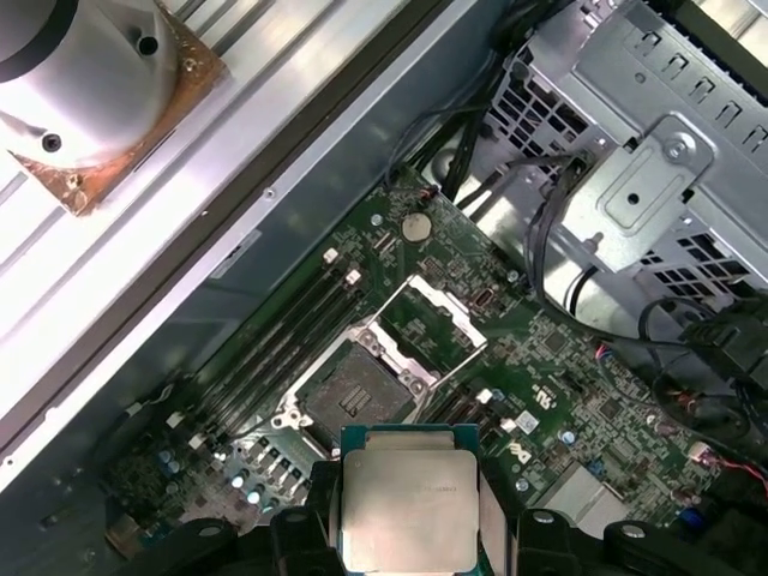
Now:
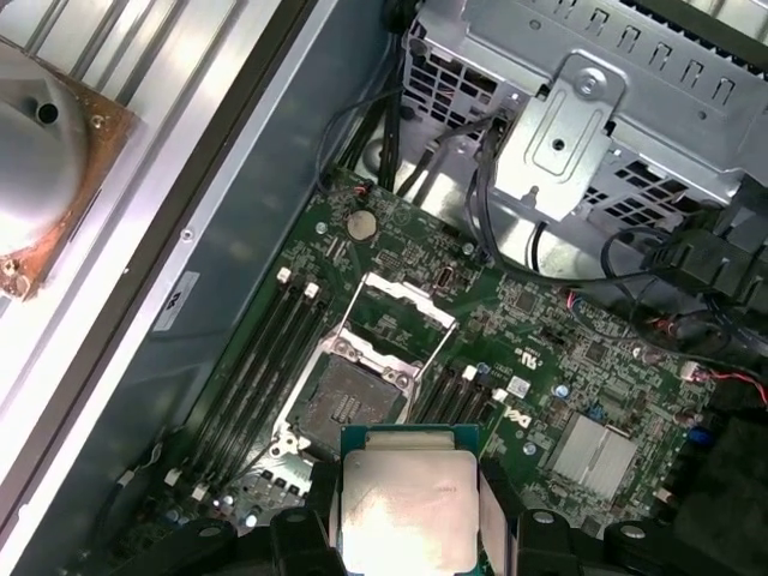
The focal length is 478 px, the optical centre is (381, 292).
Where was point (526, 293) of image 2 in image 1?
[557, 333]
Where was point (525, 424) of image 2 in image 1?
[523, 459]
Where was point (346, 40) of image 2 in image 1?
[455, 47]
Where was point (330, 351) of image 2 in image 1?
[355, 339]
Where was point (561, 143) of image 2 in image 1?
[636, 198]
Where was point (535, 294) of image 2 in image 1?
[566, 337]
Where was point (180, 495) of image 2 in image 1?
[177, 439]
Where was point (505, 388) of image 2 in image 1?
[514, 420]
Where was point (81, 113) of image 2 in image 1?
[176, 53]
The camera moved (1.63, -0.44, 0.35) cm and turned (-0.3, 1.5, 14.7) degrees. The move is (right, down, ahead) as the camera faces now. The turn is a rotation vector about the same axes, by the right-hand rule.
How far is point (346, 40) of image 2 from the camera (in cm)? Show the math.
Match in image 1: (455, 47)
Lens distortion: small
With the camera's turn undone = (455, 47) rotated by (0.3, -1.5, -14.7) degrees = (378, 35)
Disparity in x = 378 − 346 = 32 px
Pixels from centre = 378 − 381 = -3 px
Depth = (focal length × move right − pixels from centre × move ahead) ÷ disparity = (478 × 1.63 − (-3) × 0.35) ÷ 32 = (779.14 − (-1.05)) ÷ 32 = 780.19 ÷ 32 = 24.4 cm
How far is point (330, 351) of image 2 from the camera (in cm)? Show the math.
Match in image 1: (355, 339)
Lens distortion: small
With the camera's turn undone = (355, 339) rotated by (0.3, -1.5, -14.7) degrees = (355, 343)
Disparity in x = 355 − 330 = 25 px
Pixels from centre = 355 − 381 = -26 px
Depth = (focal length × move right − pixels from centre × move ahead) ÷ disparity = (478 × 1.63 − (-26) × 0.35) ÷ 25 = (779.14 − (-9.1)) ÷ 25 = 788.24 ÷ 25 = 31.5 cm
